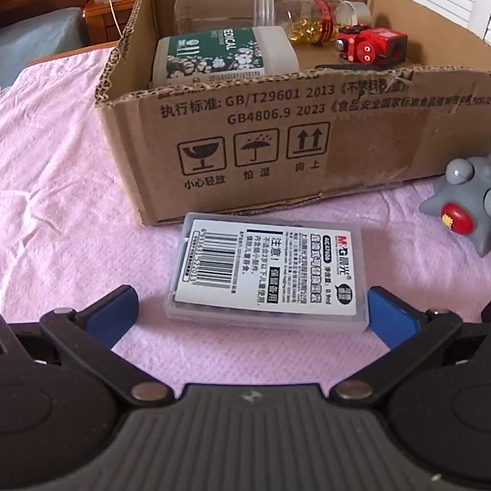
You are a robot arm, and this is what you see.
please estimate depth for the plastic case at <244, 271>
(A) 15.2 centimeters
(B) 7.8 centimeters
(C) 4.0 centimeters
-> A
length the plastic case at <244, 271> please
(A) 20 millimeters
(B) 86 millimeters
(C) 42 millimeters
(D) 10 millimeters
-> B
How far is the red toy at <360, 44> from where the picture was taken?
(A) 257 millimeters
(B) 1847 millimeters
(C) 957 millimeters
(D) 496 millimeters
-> A
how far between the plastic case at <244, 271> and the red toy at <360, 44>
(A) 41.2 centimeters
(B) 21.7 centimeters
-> B
